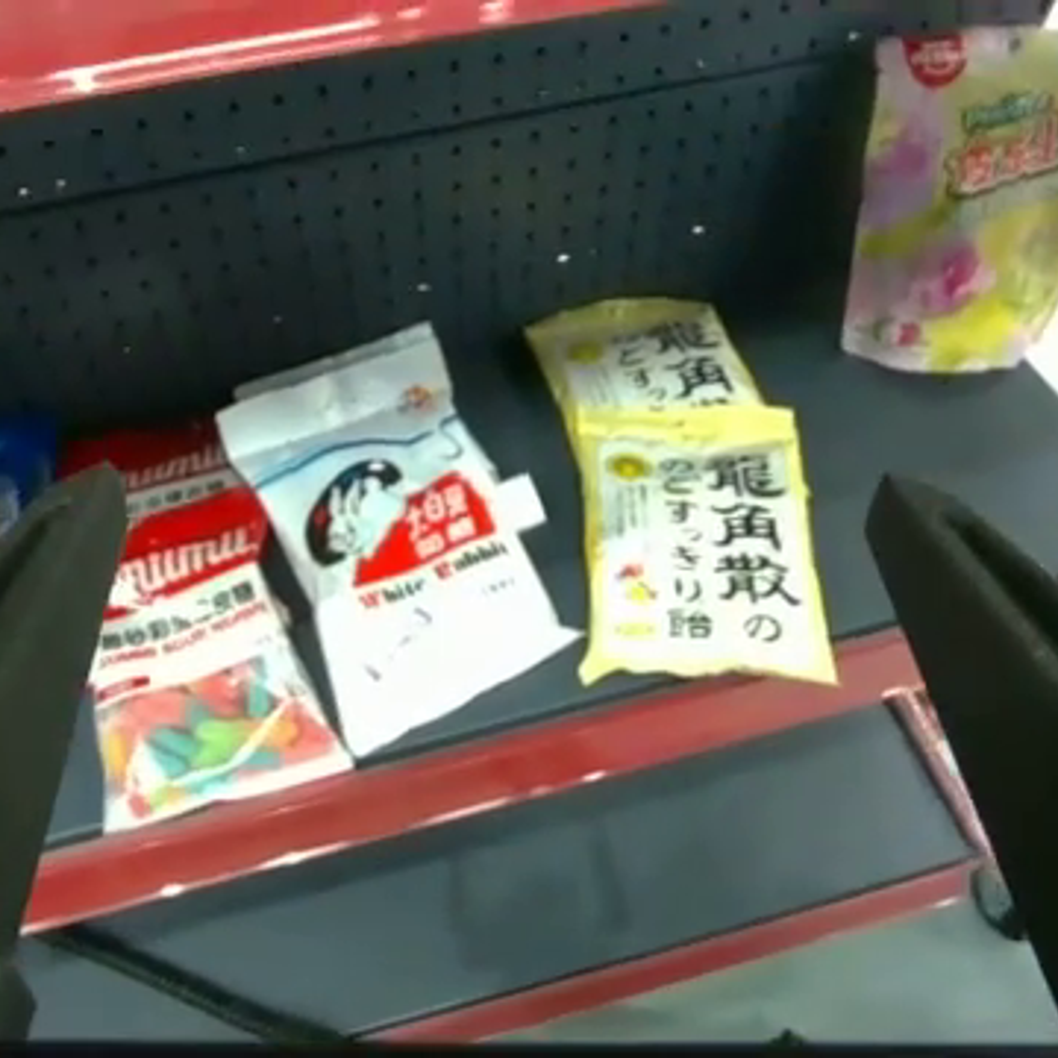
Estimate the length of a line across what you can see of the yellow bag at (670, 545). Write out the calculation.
Physical span: about 12.5 cm
Endpoints: (587, 547), (810, 544)
Apparent span = sqrt((810 - 587)^2 + (547 - 544)^2) = 223 px
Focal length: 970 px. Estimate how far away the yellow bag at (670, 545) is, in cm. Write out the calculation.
Distance = focal length * physical span / apparent span = 970 * 12.5 / 223 = 54.4 cm
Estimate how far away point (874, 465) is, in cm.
60.9
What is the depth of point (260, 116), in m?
0.526
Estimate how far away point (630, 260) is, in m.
0.659
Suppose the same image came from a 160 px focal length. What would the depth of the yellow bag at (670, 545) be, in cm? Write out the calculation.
Distance = focal length * physical span / apparent span = 160 * 12.5 / 223 = 9.0 cm
